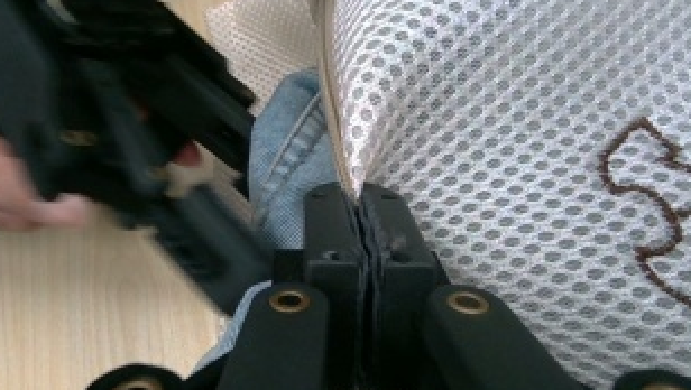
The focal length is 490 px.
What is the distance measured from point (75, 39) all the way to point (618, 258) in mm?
180

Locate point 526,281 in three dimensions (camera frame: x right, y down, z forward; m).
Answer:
(0.051, 0.025, 0.145)

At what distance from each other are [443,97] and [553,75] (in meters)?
0.04

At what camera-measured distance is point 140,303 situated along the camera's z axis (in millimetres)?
221

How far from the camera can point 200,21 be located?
0.28 metres

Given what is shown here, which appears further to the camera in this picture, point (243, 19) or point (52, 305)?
point (243, 19)

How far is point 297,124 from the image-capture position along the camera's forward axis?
0.522ft

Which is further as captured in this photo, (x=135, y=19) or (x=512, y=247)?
(x=135, y=19)

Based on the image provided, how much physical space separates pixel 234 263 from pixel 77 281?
0.452 feet

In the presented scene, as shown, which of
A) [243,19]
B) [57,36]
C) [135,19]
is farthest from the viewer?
[243,19]

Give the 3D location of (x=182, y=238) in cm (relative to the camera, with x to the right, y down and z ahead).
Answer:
(-4.7, 1.3, 13.6)

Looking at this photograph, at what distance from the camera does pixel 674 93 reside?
0.18 m

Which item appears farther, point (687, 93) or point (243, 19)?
point (243, 19)

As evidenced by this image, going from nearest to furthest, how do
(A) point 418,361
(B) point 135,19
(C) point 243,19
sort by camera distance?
(A) point 418,361 → (B) point 135,19 → (C) point 243,19

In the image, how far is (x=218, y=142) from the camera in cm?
18.6

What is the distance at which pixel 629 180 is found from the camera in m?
0.17

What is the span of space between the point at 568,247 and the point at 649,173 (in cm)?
4.8

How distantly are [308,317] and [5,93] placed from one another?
12.5cm

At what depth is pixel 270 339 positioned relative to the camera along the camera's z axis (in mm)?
63

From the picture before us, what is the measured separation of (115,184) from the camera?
5.36 inches

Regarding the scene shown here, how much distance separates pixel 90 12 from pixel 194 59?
0.05 metres

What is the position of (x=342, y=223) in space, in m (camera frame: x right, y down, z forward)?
(-0.001, 0.005, 0.095)

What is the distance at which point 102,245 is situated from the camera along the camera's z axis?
0.766 ft
